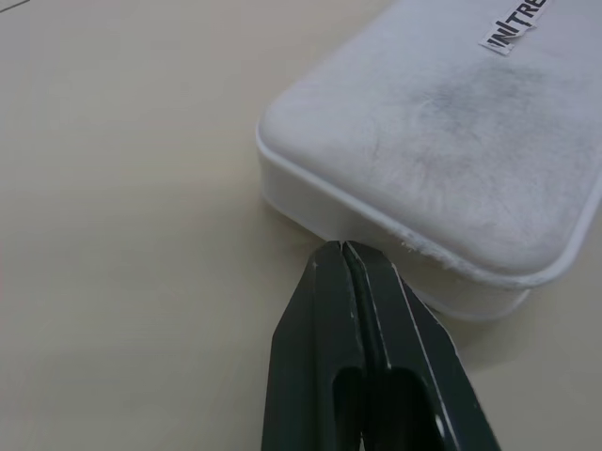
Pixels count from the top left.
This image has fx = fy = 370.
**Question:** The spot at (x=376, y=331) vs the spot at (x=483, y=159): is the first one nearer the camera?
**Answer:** Yes.

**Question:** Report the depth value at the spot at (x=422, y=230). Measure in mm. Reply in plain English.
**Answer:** The range from the camera to the spot at (x=422, y=230) is 82 mm.

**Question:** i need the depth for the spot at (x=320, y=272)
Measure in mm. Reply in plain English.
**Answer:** From the lens, the spot at (x=320, y=272) is about 73 mm away.

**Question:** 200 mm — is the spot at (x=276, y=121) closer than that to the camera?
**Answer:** Yes.

